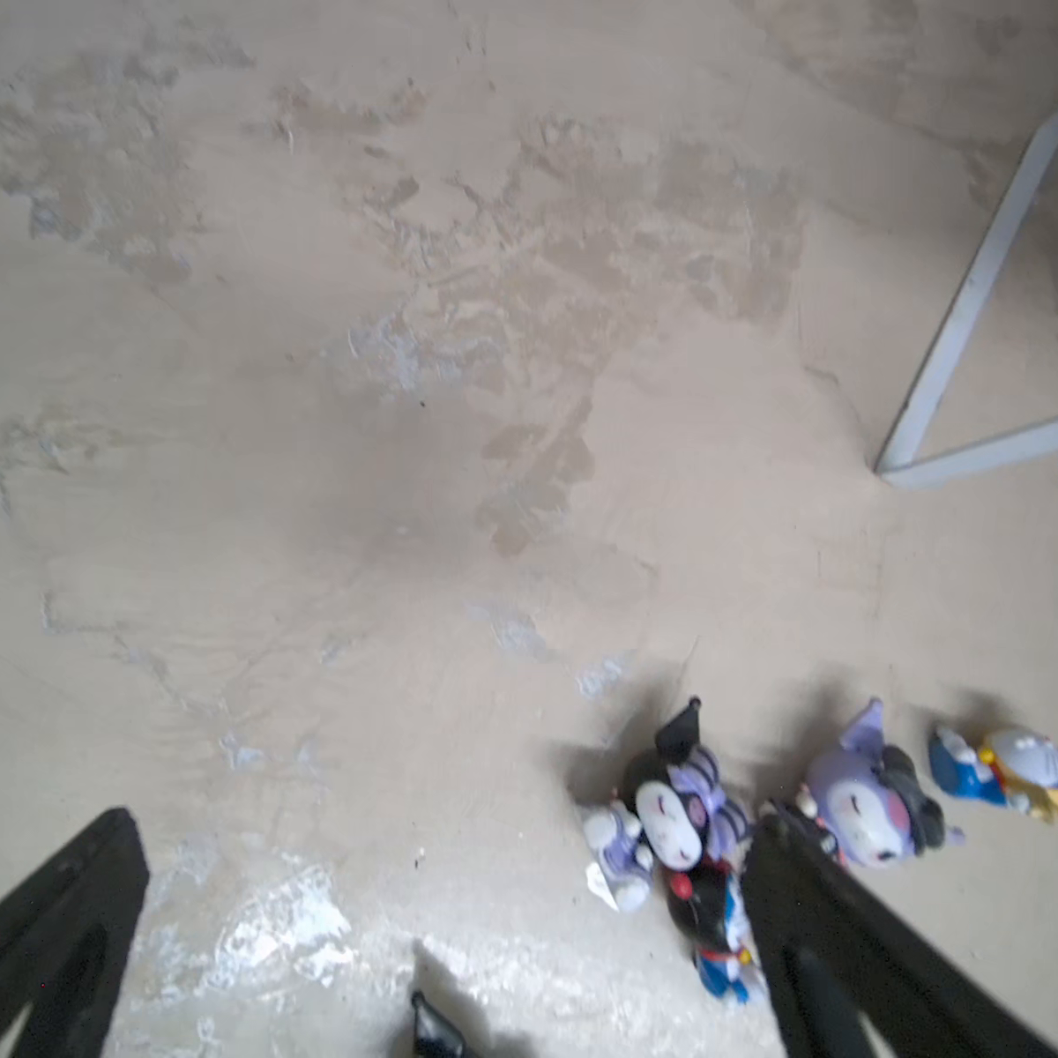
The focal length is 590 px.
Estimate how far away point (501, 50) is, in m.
0.29
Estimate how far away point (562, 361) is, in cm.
26.1
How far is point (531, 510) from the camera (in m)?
0.25
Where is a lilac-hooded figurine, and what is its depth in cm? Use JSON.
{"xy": [862, 799], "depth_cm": 20.8}
